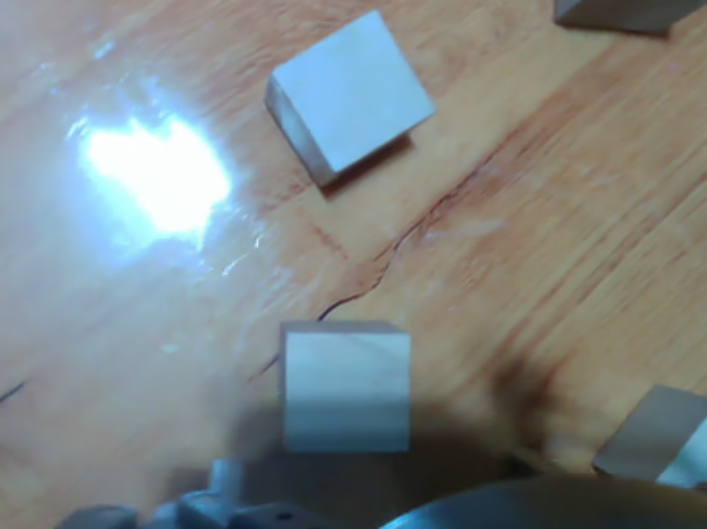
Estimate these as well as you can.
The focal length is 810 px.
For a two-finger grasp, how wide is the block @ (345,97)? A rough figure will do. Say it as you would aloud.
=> six centimetres
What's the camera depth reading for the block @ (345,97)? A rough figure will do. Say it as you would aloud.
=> thirty-two centimetres
